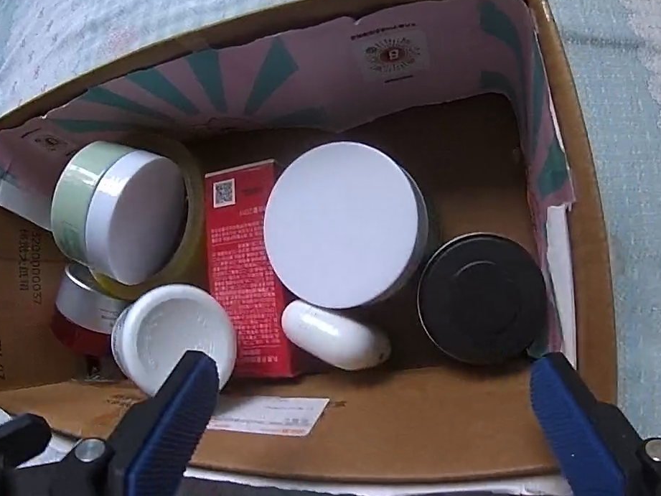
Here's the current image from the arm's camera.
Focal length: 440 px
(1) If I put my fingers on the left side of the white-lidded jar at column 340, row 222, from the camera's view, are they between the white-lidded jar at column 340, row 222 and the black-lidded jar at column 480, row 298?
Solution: No.
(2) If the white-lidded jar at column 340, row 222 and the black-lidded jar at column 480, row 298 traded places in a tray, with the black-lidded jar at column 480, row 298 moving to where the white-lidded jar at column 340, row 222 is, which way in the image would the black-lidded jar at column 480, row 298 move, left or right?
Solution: Left.
